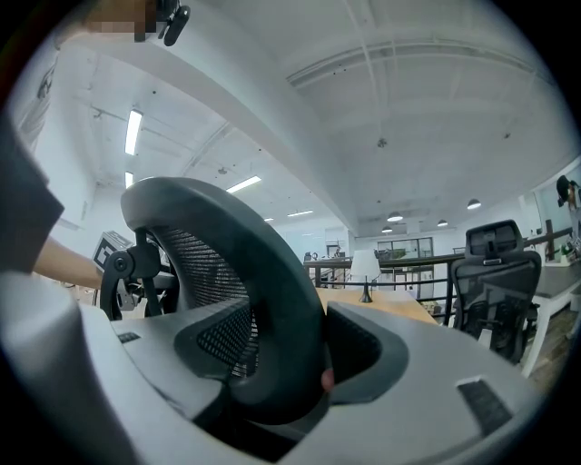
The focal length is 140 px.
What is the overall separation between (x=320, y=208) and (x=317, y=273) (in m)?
3.952

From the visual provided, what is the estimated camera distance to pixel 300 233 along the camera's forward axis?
5182 millimetres

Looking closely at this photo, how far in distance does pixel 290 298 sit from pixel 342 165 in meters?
3.488

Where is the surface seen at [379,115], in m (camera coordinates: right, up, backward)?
(1.456, 1.909, -1.620)

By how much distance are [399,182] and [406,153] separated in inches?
40.98

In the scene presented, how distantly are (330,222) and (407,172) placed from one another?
2824 mm

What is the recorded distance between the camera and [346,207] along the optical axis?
11.024 feet

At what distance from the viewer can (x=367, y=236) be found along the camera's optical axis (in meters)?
4.993

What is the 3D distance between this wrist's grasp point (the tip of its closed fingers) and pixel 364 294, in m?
0.926

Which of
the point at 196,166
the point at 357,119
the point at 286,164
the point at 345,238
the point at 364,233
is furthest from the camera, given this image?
the point at 364,233

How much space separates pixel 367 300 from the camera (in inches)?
30.35

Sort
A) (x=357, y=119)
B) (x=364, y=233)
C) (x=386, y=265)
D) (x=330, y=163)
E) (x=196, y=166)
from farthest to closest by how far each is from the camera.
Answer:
(x=364, y=233) > (x=196, y=166) > (x=330, y=163) > (x=357, y=119) > (x=386, y=265)

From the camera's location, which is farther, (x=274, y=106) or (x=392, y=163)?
(x=392, y=163)

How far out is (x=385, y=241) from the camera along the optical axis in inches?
180.53

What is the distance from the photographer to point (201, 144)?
217.3 centimetres

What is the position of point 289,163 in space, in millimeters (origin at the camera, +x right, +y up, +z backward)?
(-17, 744, -1419)

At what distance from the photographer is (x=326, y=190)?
205.2cm

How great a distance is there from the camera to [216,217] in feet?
0.273

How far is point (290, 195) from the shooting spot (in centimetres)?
478.1

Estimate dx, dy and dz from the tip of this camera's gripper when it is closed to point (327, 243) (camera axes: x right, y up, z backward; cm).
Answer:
(129.3, -38.4, -460.9)

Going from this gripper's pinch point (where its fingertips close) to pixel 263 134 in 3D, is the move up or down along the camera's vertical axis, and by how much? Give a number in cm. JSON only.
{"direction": "up", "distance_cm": 87.6}

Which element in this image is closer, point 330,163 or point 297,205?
point 330,163

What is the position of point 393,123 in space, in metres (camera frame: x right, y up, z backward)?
(1.785, 1.884, -1.666)

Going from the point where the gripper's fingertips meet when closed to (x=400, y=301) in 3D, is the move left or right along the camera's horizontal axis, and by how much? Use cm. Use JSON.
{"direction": "right", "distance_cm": 69.8}

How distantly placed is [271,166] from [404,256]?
17.439 ft

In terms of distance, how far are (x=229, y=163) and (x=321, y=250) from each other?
386.6 centimetres

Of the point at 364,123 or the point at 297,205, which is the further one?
the point at 297,205
